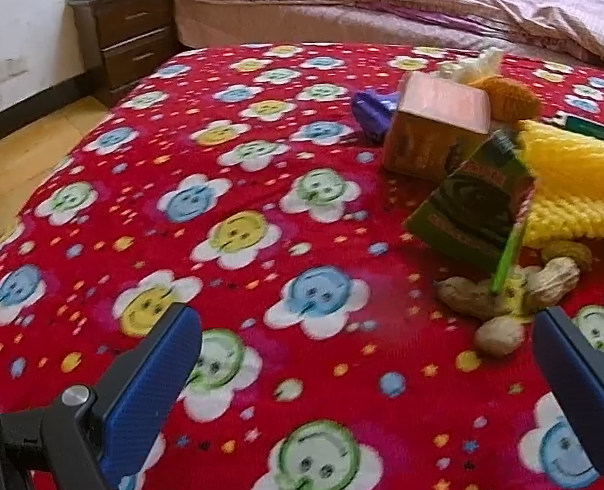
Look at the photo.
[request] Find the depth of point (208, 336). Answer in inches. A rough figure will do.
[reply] Approximately 6 inches.
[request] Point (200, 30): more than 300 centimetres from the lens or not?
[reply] no
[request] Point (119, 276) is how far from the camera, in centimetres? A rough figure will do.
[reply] Depth: 19 centimetres.
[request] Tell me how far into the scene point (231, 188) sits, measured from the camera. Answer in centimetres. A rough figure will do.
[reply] Maybe 23 centimetres.
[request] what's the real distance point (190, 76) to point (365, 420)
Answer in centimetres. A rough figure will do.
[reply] Best guess: 36 centimetres.
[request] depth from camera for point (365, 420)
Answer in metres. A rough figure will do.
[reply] 0.13 metres or so.
